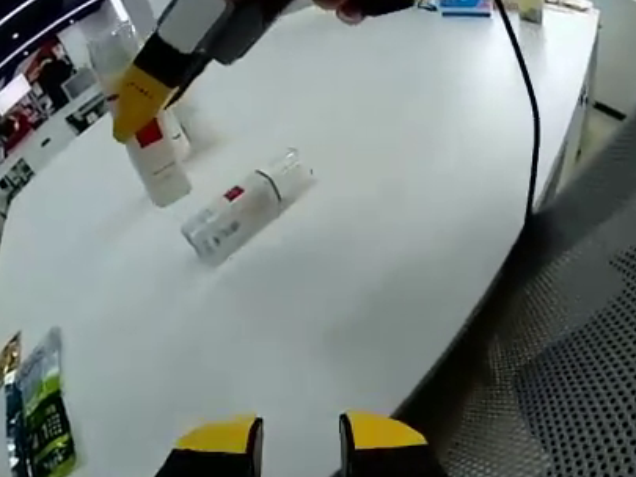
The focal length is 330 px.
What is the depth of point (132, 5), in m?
1.939
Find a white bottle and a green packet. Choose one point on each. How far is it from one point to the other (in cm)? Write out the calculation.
White bottle: at (236, 217), depth ≈ 25.5 cm
Green packet: at (40, 441), depth ≈ 19.4 cm
Gap across the image ≈ 26.1 cm
Depth gap = 25.5 − 19.4 = 6.1 cm
Distance = √(gap across the image² + depth gap²) = √(26.1² + 6.1²) = 26.8 cm
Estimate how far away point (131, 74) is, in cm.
12.4
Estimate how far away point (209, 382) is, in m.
0.195
